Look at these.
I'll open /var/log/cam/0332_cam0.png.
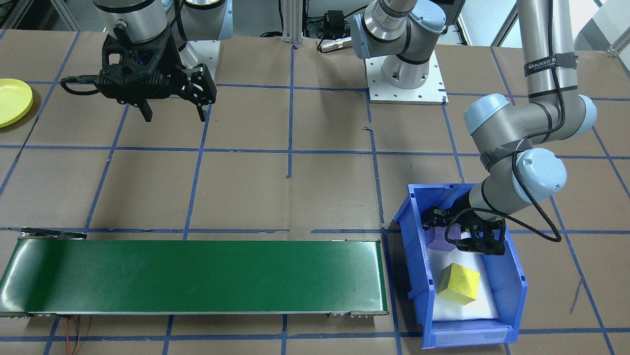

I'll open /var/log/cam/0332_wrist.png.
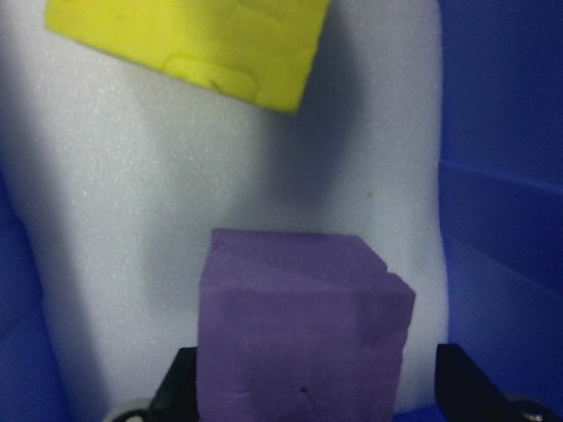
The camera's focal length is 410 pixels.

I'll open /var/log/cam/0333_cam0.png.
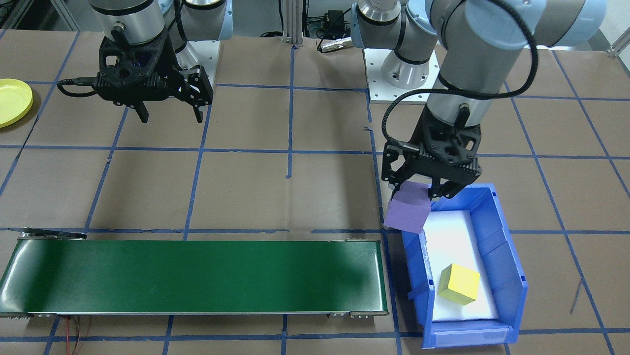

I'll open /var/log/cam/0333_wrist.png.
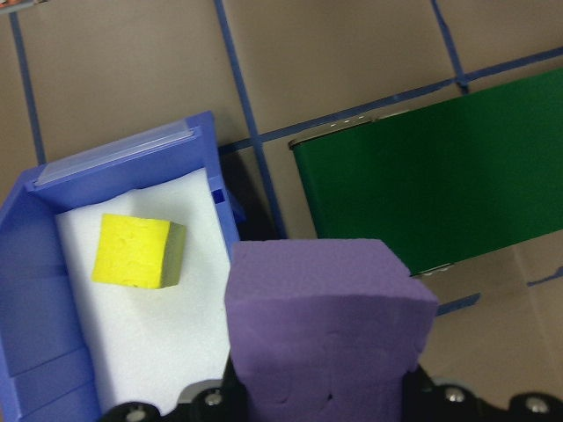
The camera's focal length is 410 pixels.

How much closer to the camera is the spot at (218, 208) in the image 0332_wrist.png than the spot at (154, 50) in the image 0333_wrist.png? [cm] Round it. 31 cm
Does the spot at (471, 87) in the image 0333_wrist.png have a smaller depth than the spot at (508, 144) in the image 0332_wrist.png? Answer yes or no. no
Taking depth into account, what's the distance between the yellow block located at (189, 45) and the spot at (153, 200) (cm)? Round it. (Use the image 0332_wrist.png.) ~8 cm
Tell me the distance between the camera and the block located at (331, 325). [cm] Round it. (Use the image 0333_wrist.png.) ~12 cm
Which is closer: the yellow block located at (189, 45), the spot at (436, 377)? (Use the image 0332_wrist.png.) the yellow block located at (189, 45)
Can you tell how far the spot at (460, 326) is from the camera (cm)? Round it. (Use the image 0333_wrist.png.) ~43 cm
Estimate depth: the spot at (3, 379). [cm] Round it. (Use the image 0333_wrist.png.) ~30 cm
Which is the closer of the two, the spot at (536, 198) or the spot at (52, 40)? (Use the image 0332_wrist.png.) the spot at (536, 198)
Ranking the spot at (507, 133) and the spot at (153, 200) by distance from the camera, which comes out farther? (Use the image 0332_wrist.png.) the spot at (153, 200)
